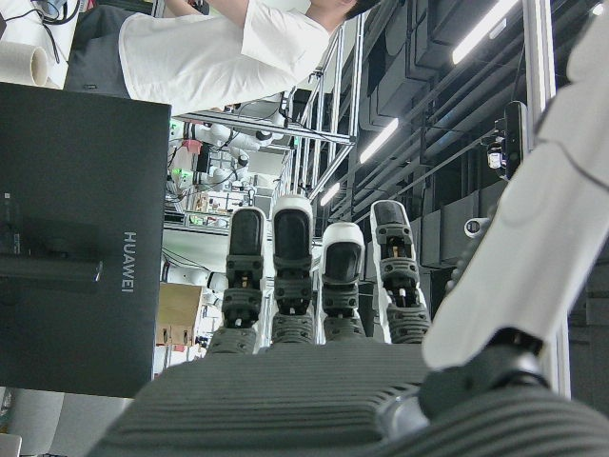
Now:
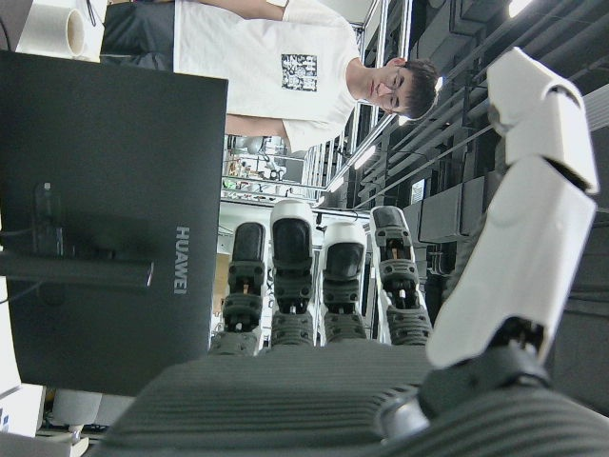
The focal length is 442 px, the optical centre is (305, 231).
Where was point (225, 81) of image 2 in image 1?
[169, 106]
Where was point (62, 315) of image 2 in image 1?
[16, 316]
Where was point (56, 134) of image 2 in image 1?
[17, 149]
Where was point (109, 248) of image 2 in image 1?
[62, 251]
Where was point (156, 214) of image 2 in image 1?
[106, 220]
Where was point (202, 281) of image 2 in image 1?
[147, 281]
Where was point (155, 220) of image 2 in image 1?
[105, 225]
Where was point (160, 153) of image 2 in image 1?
[110, 166]
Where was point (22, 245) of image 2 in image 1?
out of view
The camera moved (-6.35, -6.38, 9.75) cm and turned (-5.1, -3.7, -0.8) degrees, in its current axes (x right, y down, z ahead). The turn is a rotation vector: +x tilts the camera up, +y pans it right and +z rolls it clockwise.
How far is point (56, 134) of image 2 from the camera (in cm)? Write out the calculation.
In image 1: (17, 149)
Lens distortion: small
Corrected for the turn = (17, 149) rotated by (5.1, 3.7, 0.8) degrees = (52, 108)
Shift in y = 108 - 134 = -26 px
Pixels from centre = 108 - 231 = -123 px
Depth = (focal length × move down - pixels from centre × move ahead) / shift = (442 × (-6.38) - (-123) × 9.75) / (-26) = (-2819.96 - (-1199.25)) / (-26) = -1620.71 / (-26) = 62.3 cm
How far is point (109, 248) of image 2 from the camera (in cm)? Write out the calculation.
In image 1: (62, 251)
Lens distortion: small
Corrected for the turn = (62, 251) rotated by (5.1, 3.7, 0.8) degrees = (98, 209)
Shift in y = 209 - 248 = -39 px
Pixels from centre = 209 - 231 = -22 px
Depth = (focal length × move down - pixels from centre × move ahead) / shift = (442 × (-6.38) - (-22) × 9.75) / (-39) = (-2819.96 - (-214.5)) / (-39) = -2605.46 / (-39) = 66.8 cm
